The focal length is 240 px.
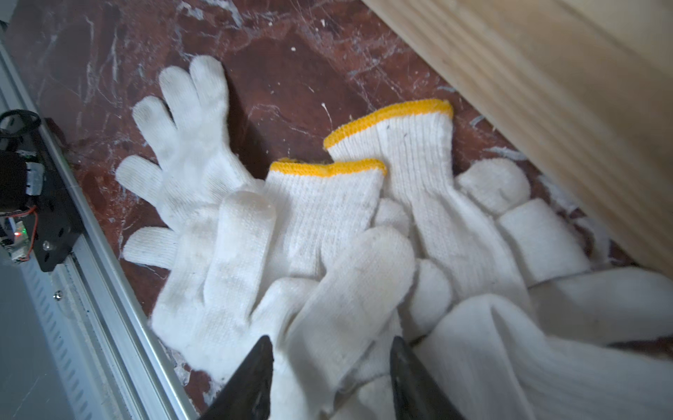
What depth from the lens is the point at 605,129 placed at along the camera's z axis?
72 mm

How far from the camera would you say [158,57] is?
21.9cm

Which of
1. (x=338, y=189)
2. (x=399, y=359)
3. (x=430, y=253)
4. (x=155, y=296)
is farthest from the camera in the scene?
(x=155, y=296)

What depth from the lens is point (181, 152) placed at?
185 millimetres

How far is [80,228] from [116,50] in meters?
0.176

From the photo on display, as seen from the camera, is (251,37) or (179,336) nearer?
(179,336)

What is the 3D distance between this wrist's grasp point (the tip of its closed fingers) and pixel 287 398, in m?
0.027

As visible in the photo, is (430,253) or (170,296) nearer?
(430,253)

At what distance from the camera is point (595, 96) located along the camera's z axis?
71mm

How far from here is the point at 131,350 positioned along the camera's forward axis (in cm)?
20.9

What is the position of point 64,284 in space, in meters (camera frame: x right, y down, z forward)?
(-0.275, 0.070, 0.245)

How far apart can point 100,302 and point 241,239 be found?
21.9 centimetres

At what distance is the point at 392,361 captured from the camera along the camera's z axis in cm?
8.1

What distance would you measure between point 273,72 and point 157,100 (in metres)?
0.119

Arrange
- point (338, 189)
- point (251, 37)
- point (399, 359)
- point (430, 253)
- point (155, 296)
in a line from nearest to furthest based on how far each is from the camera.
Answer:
point (399, 359) < point (430, 253) < point (338, 189) < point (251, 37) < point (155, 296)

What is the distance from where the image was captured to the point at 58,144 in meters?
0.274

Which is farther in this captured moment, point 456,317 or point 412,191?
point 412,191

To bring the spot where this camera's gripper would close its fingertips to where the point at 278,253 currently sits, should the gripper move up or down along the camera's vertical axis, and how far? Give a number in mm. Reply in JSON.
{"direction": "up", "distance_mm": 30}

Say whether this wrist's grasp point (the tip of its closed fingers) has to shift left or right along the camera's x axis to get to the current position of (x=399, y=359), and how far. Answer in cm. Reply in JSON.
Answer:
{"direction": "right", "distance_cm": 2.2}

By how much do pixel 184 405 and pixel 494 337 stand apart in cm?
22.4

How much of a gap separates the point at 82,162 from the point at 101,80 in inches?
3.28

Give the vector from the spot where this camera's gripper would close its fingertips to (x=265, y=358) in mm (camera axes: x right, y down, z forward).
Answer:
(-22, -4, -16)

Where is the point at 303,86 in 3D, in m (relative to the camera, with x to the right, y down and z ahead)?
(-0.018, -0.081, 0.164)

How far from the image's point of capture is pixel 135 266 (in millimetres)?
215

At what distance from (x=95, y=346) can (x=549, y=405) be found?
13.13 inches

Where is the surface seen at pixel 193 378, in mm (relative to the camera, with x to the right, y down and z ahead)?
(-105, 122, 184)

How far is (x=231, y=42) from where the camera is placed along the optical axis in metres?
0.190
